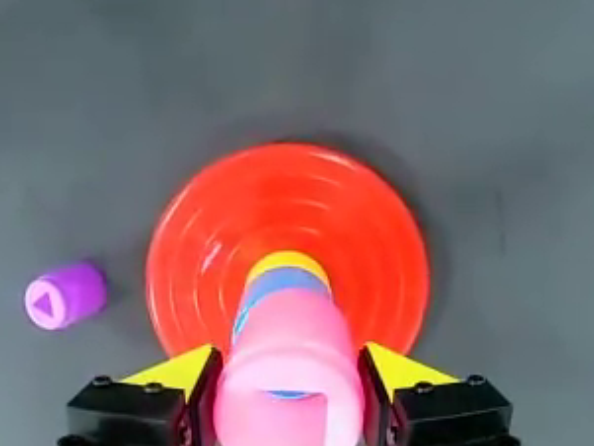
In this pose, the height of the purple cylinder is two inches.
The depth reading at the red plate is nine inches.
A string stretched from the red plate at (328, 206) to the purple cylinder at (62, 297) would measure six inches.
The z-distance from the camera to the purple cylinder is eight inches.
